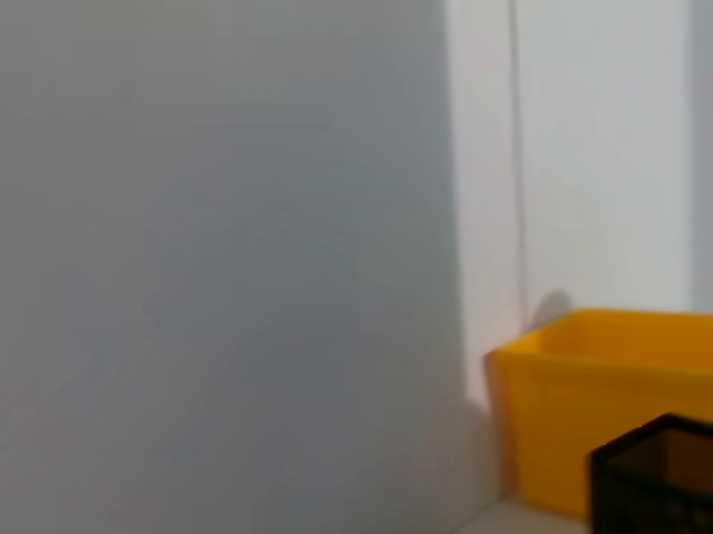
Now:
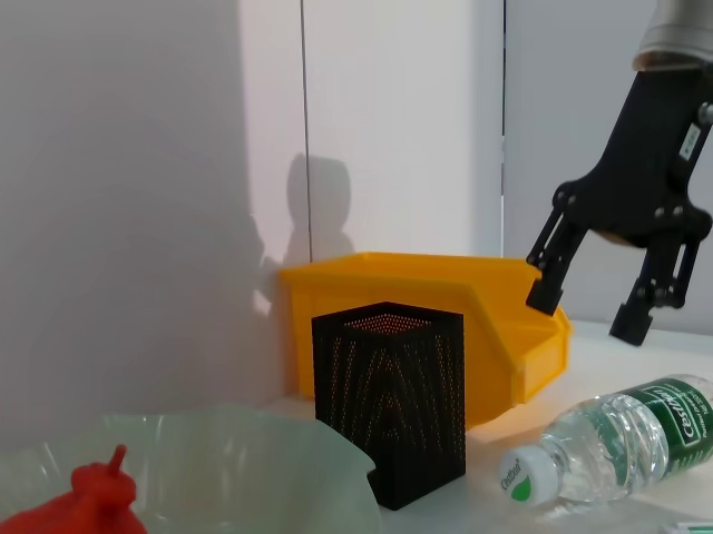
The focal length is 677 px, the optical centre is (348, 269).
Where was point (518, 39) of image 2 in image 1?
out of view
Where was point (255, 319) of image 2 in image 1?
[462, 412]
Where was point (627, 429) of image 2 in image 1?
out of view
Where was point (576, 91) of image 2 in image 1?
out of view
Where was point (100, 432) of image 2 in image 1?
out of view
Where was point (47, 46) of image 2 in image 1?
[232, 135]
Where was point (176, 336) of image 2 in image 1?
[382, 450]
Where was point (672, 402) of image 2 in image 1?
out of view
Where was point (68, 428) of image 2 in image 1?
out of view
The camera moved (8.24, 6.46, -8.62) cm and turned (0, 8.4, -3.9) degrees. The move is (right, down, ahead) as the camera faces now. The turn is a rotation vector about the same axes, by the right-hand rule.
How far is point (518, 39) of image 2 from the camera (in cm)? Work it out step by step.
Same point in image 1: out of view, so can't triangulate
Estimated depth ≈ 93.8 cm
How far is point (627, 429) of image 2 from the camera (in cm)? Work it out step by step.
Same point in image 1: out of view, so can't triangulate
Estimated depth ≈ 40.8 cm
